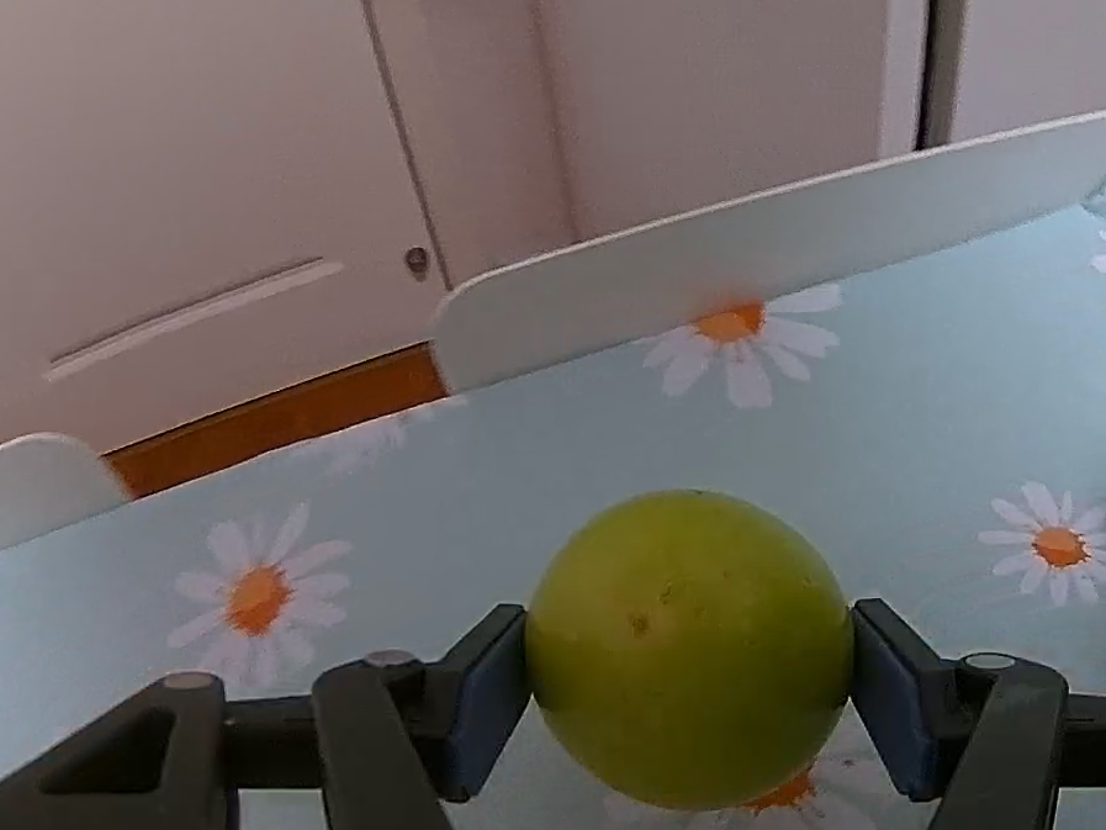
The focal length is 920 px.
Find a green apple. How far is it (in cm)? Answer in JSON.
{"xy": [691, 633], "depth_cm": 12.2}
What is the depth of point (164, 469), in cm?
125.5
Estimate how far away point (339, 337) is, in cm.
130.6
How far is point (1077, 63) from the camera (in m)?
0.35
